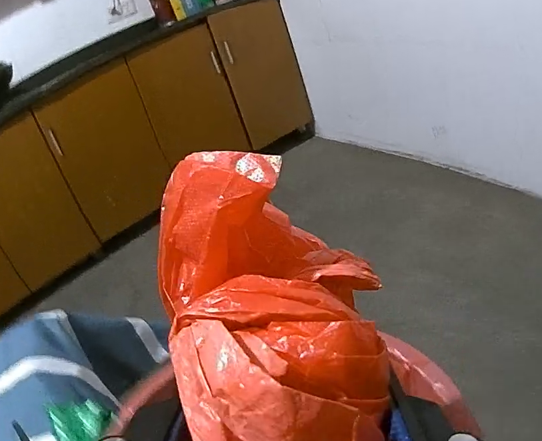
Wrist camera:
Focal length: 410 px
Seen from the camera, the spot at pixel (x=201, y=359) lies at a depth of 87mm.
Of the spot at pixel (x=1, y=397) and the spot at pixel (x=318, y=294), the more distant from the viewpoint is the spot at pixel (x=1, y=397).
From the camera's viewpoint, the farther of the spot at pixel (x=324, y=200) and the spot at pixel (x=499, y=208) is the spot at pixel (x=324, y=200).
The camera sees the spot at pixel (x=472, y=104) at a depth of 1198mm.
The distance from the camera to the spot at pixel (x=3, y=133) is 1310mm.
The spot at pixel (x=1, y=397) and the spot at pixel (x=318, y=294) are 439mm apart.
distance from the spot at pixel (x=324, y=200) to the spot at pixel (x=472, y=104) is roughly 644mm
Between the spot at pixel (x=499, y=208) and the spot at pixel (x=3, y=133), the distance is 1775mm.
